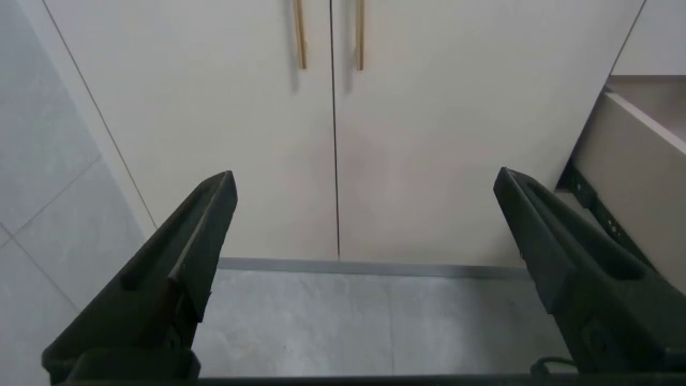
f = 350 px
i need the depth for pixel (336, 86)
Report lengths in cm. Approximately 56.5 cm
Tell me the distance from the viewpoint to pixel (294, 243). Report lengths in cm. Approximately 81.7 cm
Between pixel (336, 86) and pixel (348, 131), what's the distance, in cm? Approximately 8.5 cm
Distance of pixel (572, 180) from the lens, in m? Approximately 0.637 m
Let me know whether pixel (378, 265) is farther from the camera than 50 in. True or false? False
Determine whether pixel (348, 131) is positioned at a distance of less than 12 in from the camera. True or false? False
